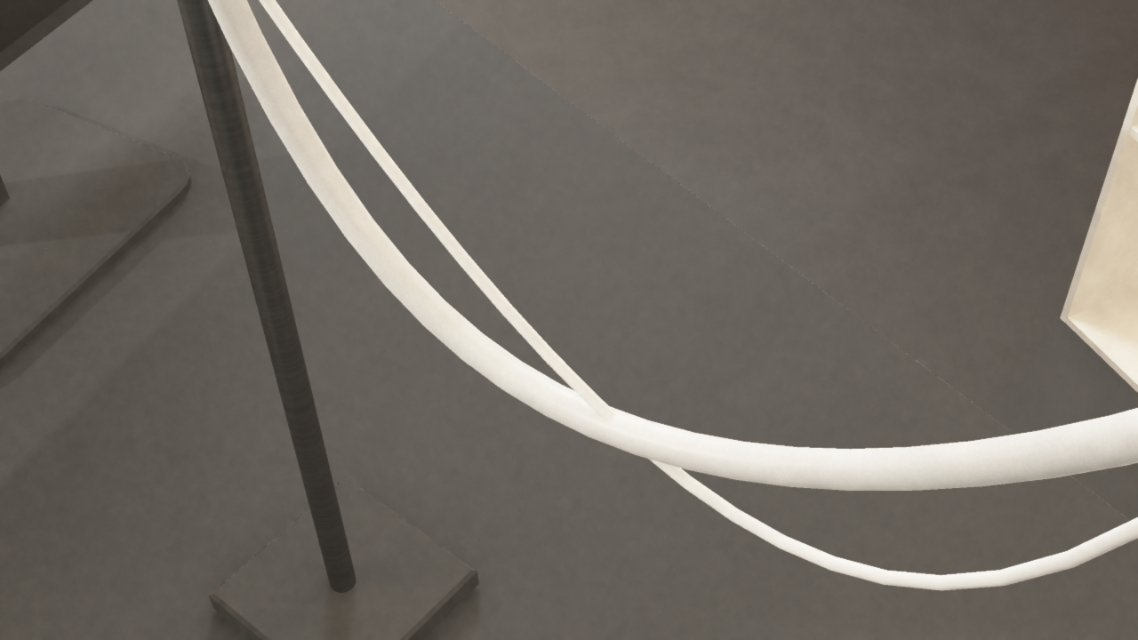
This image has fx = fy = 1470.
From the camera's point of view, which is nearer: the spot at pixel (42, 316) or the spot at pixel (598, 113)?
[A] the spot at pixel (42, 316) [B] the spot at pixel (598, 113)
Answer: [A]
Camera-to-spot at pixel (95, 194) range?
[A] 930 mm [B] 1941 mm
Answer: [A]
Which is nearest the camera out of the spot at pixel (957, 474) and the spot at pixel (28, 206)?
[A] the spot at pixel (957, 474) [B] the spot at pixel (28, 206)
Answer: [A]
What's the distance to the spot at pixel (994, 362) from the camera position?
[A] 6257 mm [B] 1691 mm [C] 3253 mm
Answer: [B]
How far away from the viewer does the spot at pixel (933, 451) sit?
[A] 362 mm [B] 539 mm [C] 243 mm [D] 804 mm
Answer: [A]
